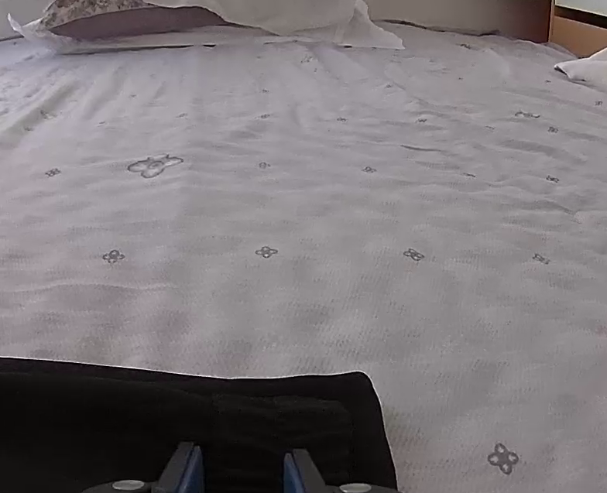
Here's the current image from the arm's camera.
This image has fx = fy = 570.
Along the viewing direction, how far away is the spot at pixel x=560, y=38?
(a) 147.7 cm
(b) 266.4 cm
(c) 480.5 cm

a

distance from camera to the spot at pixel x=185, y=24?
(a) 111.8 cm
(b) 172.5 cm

a

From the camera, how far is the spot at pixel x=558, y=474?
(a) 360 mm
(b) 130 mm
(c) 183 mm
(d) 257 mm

c

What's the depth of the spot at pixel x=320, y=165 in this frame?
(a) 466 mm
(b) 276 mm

a

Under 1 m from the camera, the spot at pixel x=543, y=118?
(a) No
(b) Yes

b

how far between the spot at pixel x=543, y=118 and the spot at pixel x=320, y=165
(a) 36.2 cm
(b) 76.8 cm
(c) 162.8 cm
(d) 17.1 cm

a

